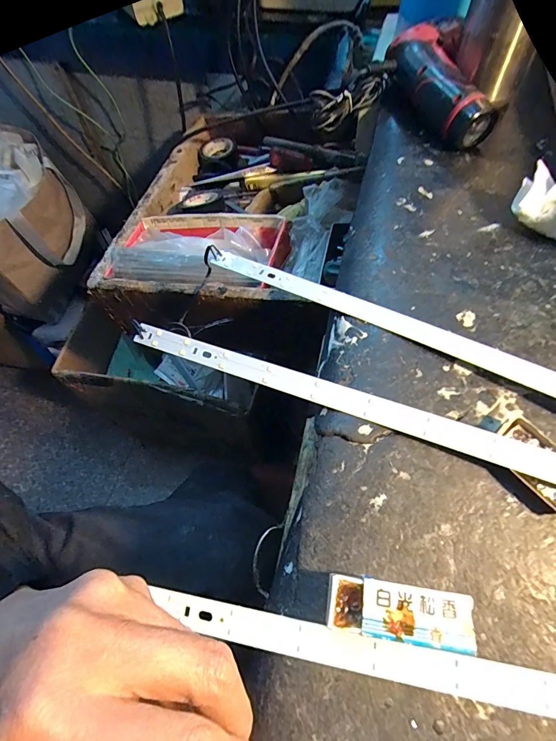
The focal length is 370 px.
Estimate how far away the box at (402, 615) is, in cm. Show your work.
Edge pixels: (327, 600), (474, 627)
Real size ≈ 6.7 cm
Apparent size = sqrt((474 - 327)^2 + (627 - 600)^2) = 149 px
Distance = focal length * real size / apparent size = 370 * 6.7 / 149 = 16.6 cm
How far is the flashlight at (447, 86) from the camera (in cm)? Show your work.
Edge pixels: (415, 24), (475, 147)
Real size ≈ 12.7 cm
Apparent size = sqrt((475 - 415)^2 + (147 - 24)^2) = 137 px
Distance = focal length * real size / apparent size = 370 * 12.7 / 137 = 34.3 cm
